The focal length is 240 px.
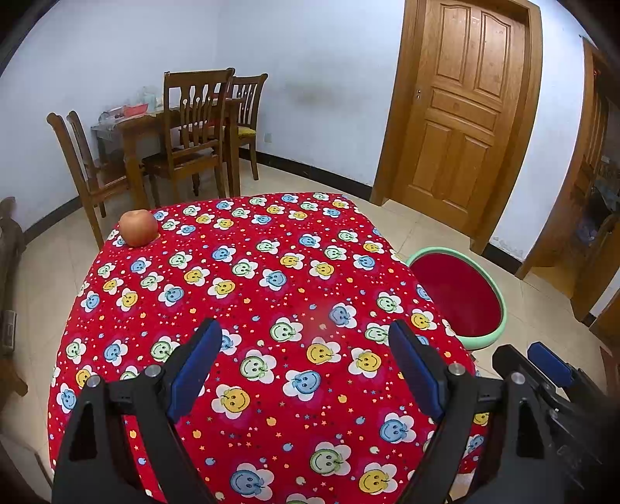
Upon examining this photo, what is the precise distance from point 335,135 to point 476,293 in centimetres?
165.6

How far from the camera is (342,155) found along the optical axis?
1.777 metres

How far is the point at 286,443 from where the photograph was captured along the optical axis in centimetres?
16.6

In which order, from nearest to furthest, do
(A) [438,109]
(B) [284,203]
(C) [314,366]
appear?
(C) [314,366], (B) [284,203], (A) [438,109]

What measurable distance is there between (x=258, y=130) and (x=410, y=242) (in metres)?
1.774

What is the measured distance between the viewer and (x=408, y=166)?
167.8 cm

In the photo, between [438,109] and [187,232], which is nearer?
[187,232]

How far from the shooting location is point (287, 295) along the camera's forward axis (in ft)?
1.008

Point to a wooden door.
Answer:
[460, 116]

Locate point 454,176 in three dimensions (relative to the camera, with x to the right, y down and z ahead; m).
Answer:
(1.115, -0.608, 1.480)

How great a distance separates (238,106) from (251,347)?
1.508 m

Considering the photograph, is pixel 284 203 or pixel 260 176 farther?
pixel 260 176

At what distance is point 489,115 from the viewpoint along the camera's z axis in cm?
107.2

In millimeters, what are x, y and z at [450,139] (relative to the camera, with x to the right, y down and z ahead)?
(1047, -857, 1364)

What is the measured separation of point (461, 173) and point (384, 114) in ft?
2.364

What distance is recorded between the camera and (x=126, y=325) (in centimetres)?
23.4

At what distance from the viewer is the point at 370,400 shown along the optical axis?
20.5 cm

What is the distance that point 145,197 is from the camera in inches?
41.57

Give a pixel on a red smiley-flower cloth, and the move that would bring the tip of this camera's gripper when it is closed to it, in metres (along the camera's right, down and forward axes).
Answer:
(271, 310), offset (-0.044, 0.031, 0.155)

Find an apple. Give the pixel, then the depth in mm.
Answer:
[138,227], 337 mm
